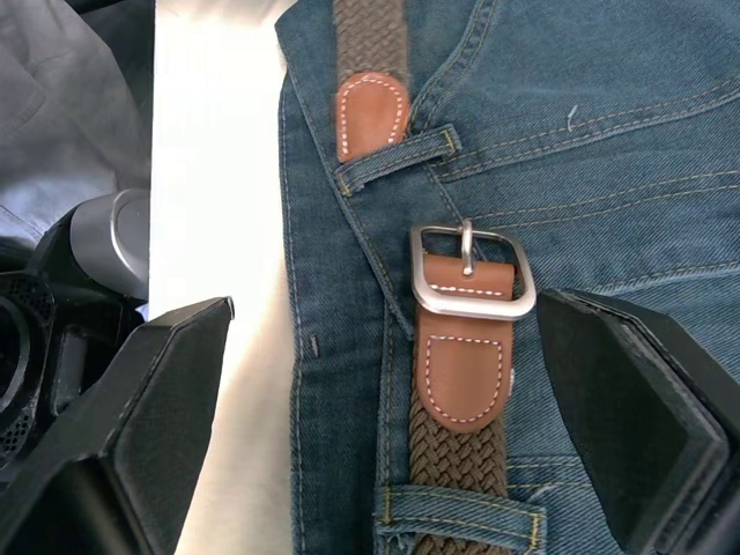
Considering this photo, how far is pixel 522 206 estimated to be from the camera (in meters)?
0.17

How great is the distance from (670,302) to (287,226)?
138mm

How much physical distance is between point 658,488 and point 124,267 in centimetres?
31.9

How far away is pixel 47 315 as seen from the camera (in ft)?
0.83

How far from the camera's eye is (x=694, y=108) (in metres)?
0.17

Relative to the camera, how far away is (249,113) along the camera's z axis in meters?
0.20

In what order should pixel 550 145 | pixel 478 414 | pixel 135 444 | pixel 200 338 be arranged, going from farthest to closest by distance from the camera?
pixel 550 145
pixel 478 414
pixel 200 338
pixel 135 444

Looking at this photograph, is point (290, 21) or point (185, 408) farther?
point (290, 21)

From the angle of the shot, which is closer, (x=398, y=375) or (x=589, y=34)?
(x=398, y=375)

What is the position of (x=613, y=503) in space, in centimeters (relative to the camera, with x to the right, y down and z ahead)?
(3.8, 3.6, 7.2)

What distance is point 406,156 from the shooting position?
6.57 inches

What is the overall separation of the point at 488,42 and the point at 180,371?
18.0 centimetres

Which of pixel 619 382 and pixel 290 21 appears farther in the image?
pixel 290 21

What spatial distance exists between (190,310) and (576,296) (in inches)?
2.91

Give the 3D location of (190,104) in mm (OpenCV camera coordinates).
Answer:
(-83, -77, 206)

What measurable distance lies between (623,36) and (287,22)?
145 millimetres

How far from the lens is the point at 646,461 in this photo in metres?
0.06

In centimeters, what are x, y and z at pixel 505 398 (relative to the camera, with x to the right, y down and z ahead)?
(3.9, 3.7, 13.4)

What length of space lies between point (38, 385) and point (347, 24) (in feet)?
0.77

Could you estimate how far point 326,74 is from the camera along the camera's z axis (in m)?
0.19

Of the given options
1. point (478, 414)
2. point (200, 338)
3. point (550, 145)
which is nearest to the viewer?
point (200, 338)

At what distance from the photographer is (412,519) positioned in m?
0.12

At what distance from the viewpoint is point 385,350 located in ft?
0.48
